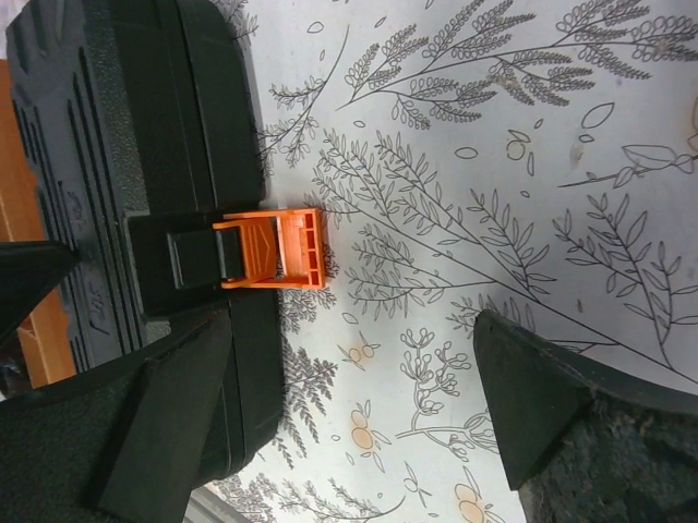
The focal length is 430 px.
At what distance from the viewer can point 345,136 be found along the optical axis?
0.17 metres

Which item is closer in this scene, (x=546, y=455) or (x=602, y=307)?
(x=546, y=455)

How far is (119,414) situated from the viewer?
0.262ft

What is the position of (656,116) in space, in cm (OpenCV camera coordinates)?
(7.7, -3.8, 10.8)

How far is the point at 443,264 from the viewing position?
157 mm

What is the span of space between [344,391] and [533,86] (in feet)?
0.50

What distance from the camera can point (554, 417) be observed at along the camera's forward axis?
90 millimetres

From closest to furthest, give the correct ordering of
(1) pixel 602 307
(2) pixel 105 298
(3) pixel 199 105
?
(1) pixel 602 307 → (3) pixel 199 105 → (2) pixel 105 298

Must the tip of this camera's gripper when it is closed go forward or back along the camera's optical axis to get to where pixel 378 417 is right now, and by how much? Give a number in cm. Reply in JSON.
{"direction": "forward", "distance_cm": 4.7}

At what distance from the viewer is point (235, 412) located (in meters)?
0.21

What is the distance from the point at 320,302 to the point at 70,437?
0.14 m

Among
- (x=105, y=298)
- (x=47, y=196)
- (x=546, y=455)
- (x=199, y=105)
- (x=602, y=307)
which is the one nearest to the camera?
(x=546, y=455)

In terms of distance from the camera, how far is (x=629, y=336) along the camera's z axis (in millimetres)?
122

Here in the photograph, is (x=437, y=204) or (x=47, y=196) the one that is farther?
(x=47, y=196)

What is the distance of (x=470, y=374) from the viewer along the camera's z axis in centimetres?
15.9

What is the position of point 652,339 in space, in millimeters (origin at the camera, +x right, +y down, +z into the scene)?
(84, 20, 118)

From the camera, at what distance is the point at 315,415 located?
0.745 feet

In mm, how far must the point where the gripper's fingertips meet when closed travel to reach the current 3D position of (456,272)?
42

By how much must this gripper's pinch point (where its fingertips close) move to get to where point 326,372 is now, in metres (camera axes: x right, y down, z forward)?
(-0.012, 0.034, 0.064)

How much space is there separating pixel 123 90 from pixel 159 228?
0.06 metres

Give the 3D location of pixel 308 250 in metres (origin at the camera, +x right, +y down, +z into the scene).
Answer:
(-0.020, -0.007, 0.193)

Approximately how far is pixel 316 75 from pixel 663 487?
17.2cm

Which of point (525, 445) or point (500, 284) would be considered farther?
point (500, 284)

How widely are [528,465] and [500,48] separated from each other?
0.12 metres

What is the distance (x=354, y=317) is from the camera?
7.58 inches

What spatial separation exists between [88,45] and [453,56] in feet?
0.44

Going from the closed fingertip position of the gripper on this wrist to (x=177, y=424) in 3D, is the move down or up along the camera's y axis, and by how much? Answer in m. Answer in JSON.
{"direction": "down", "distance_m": 0.021}
